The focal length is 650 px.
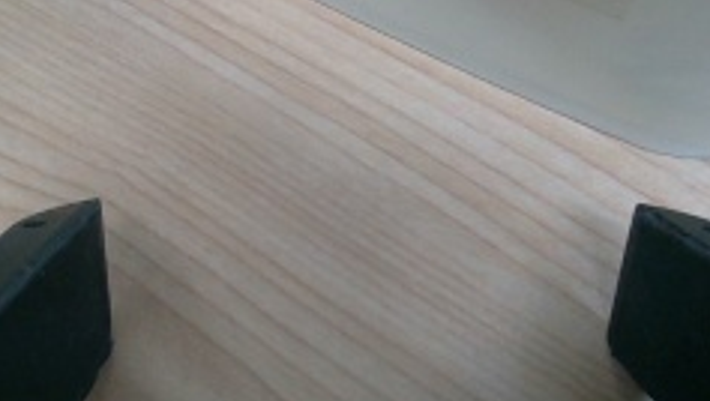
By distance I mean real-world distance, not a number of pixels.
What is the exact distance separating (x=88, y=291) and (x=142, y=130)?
0.146 ft

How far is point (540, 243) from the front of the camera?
0.111 meters

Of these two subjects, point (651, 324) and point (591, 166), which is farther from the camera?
point (591, 166)

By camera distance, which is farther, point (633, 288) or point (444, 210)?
point (444, 210)

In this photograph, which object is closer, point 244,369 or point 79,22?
point 244,369

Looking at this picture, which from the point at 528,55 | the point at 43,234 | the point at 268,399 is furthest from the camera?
the point at 528,55

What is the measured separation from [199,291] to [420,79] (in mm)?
58

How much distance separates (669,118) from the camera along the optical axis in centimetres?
11.4

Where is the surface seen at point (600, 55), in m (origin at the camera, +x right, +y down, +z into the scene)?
(0.039, -0.023, 0.109)

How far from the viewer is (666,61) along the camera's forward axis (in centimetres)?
10.4

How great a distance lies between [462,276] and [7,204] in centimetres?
7.8

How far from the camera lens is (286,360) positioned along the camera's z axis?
9.8 centimetres

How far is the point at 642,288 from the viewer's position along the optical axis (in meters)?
0.088

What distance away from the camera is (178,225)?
0.108 meters

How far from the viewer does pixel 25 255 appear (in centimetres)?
6.9

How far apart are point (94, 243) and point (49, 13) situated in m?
0.070

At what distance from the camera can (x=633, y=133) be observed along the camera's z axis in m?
0.120

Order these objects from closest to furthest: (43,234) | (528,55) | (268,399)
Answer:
(43,234) → (268,399) → (528,55)

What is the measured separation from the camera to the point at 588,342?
104mm

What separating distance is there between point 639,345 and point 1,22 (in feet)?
0.420

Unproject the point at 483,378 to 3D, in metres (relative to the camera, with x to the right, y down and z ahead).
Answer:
(0.019, 0.027, 0.100)

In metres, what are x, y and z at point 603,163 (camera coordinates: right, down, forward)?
(0.044, -0.007, 0.120)

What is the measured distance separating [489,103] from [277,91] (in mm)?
40
